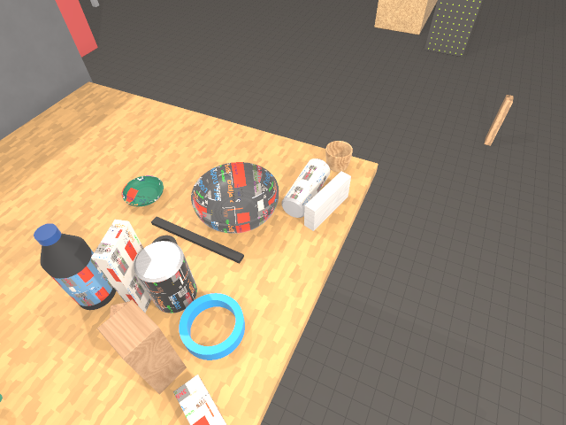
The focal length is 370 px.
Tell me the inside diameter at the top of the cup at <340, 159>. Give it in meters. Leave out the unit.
0.053
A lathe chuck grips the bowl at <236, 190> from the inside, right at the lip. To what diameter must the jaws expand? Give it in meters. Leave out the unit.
0.160
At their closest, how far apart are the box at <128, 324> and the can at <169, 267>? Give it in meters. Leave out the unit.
0.050
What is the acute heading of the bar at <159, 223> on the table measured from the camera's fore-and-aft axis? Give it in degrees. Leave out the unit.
61
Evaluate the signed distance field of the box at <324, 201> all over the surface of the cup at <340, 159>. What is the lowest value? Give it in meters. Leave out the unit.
0.055
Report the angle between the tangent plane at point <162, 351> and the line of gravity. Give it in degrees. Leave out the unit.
0
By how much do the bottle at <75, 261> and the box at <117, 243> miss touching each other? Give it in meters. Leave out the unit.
0.045
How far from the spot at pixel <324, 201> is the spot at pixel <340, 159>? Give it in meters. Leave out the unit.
0.146
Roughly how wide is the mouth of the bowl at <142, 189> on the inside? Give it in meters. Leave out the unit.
0.082
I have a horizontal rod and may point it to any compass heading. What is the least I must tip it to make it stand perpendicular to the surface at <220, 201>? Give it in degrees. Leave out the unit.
62
